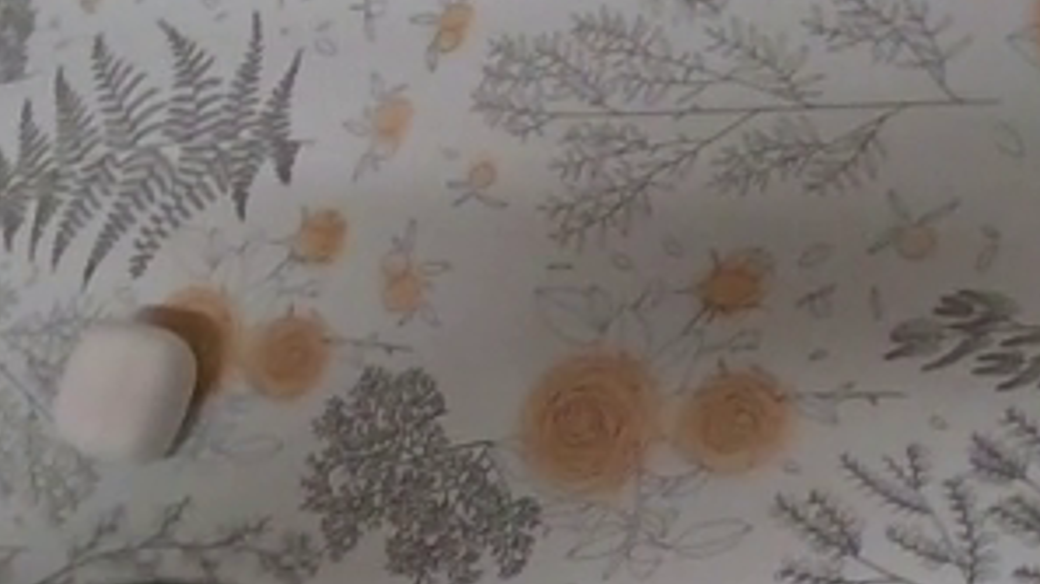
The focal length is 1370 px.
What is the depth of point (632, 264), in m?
0.382
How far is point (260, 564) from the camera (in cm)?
41.2
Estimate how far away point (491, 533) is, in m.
0.380
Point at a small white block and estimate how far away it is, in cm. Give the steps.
Position in the image: (131, 375)
Edge pixels: (109, 456), (142, 324)
Apparent span = √((142 − 109)² + (456 − 324)²) = 136 px
Physical span ≈ 4.3 cm
Distance from the camera = focal length × physical span / apparent span = 1370 × 4.3 / 136 = 43.3 cm
